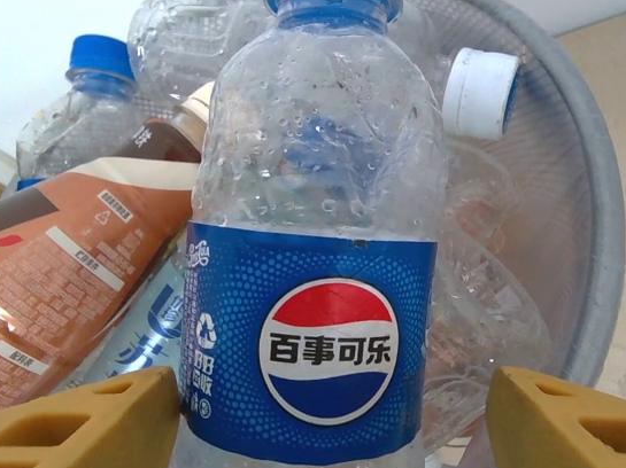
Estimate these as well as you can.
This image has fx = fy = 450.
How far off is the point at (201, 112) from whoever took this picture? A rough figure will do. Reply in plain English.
Looks like 6 in.
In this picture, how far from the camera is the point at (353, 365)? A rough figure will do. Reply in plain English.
I'd say 3 in.
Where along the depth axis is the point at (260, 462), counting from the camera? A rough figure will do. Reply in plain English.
3 in or so.
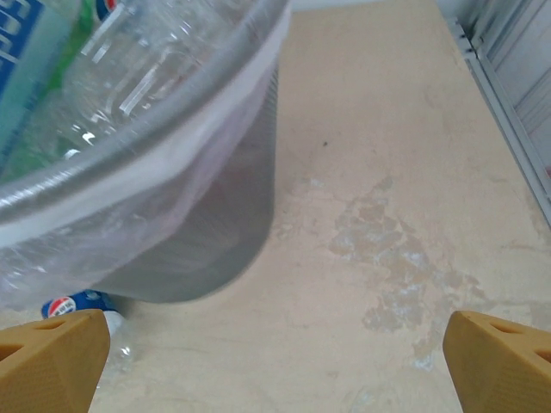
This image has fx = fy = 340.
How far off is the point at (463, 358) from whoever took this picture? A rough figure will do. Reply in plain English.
Looks like 3 in.
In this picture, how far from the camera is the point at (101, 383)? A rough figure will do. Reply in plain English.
I'd say 13 in.
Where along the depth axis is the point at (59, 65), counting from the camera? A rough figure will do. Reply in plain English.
5 in or so.
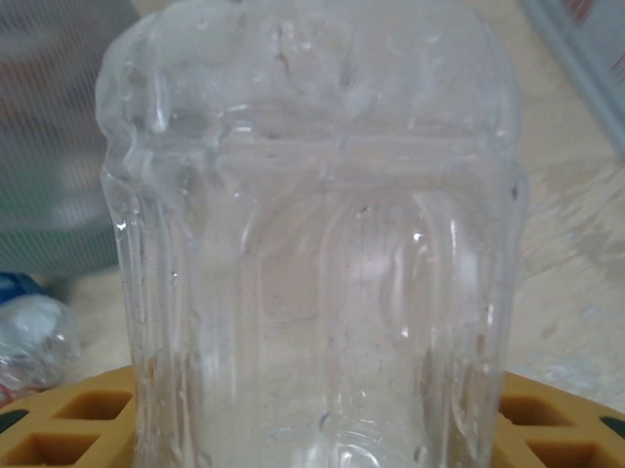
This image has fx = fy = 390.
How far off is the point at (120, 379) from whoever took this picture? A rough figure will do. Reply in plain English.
Looks like 3 in.
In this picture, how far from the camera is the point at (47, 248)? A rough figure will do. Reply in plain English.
I'd say 9 in.
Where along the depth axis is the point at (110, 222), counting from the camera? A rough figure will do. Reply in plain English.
10 in or so.
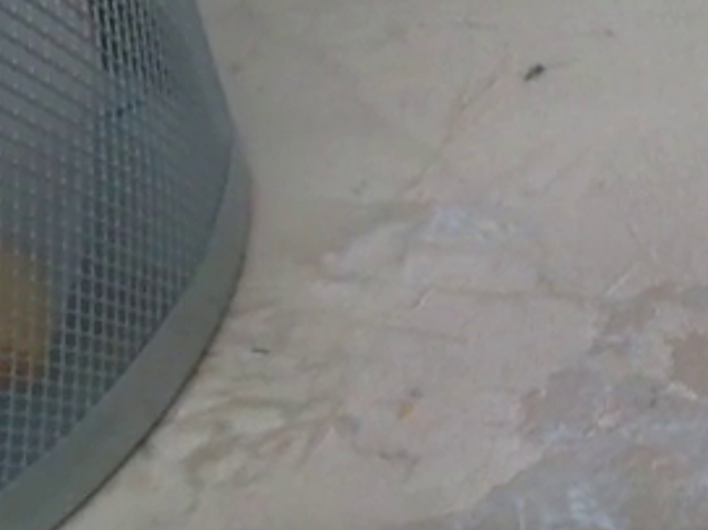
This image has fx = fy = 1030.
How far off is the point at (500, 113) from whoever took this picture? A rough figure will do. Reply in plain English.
Looks like 10 in.
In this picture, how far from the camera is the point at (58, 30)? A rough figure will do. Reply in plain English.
I'd say 7 in.
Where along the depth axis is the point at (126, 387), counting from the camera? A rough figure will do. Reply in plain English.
8 in or so.
